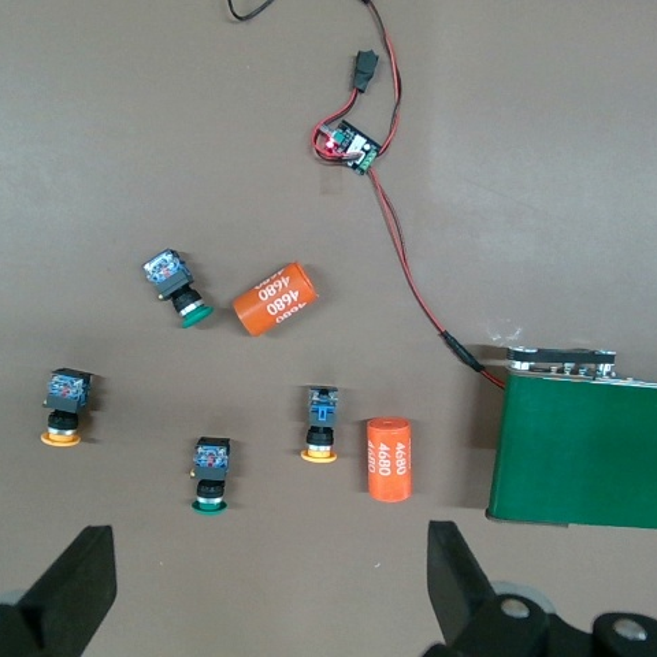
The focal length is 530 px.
When shrinking the frame from the left edge only, which survives the crop longest, the yellow button at (320, 426) or the green button at (211, 474)? Answer: the yellow button
Compared with panning right, does panning the camera left carry more or less chance of the green button at (211, 474) blocking the middle of the view? Answer: more
